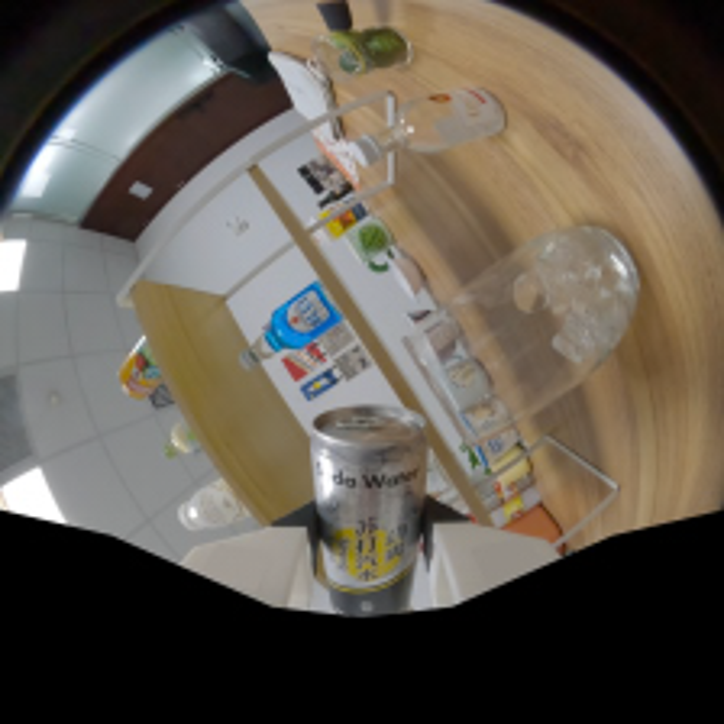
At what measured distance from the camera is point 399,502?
95 mm

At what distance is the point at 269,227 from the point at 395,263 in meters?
1.874

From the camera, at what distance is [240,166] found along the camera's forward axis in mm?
181

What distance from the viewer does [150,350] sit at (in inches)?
8.28

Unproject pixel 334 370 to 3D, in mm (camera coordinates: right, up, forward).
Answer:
(-203, -45, 2071)

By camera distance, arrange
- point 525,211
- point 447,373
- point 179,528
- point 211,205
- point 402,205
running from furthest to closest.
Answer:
point 211,205, point 179,528, point 402,205, point 525,211, point 447,373

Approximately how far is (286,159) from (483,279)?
265.0 cm

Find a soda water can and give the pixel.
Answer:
(370, 515)

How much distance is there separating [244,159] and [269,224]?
2.934ft

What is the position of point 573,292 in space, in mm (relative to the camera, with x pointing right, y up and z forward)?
(86, 29, 88)

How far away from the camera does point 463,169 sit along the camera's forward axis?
0.191 m

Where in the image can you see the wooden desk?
(648, 179)

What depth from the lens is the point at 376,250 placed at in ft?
1.995

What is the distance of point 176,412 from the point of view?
6.210ft

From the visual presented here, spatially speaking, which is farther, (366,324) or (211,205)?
(211,205)

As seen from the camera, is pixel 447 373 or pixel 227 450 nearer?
pixel 447 373

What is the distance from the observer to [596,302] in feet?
0.281

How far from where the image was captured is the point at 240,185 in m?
1.999

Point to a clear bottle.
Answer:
(428,117)

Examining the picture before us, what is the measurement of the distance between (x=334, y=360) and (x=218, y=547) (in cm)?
200.3
